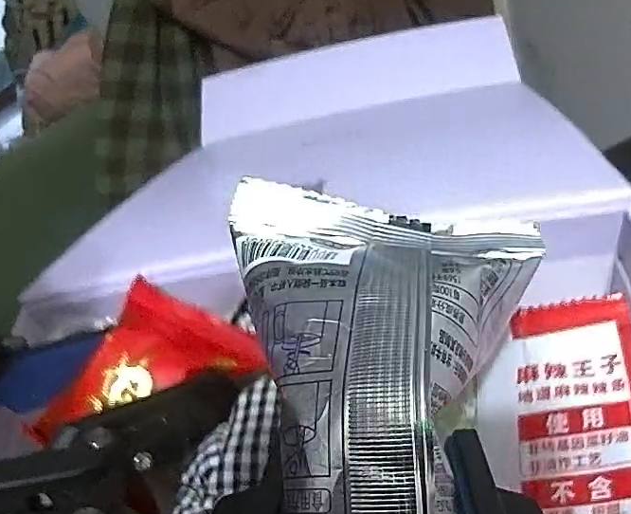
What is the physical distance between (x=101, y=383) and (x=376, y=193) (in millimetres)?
109

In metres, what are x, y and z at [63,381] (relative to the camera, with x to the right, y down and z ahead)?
(-0.076, 0.036, 0.161)

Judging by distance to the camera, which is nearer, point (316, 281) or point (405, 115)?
point (316, 281)

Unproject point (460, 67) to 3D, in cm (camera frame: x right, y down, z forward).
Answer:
(9.3, -12.6, 36.3)

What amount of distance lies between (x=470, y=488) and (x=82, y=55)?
947 mm

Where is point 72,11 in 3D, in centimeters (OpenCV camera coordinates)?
(-80.3, -79.5, 166.6)

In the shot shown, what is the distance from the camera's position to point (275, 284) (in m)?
0.104

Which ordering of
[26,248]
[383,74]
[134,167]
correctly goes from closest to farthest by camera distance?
1. [383,74]
2. [134,167]
3. [26,248]

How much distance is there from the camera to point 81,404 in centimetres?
15.0

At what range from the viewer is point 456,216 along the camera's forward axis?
0.171 metres

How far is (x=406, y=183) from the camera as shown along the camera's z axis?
0.669ft

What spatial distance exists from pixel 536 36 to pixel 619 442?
26.33 inches

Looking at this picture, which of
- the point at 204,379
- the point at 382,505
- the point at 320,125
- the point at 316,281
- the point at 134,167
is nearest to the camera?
the point at 382,505

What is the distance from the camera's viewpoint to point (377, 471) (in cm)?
8.2

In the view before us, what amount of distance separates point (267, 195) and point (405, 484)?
0.062 m

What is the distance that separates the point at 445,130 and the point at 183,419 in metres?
0.182

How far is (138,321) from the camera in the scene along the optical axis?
0.159 metres

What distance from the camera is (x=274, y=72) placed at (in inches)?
15.77

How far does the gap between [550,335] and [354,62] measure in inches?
11.42

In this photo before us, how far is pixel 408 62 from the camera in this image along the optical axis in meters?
0.374

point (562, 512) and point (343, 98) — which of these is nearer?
point (562, 512)

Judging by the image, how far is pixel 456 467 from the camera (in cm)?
9.0

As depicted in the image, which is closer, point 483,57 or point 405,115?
point 405,115
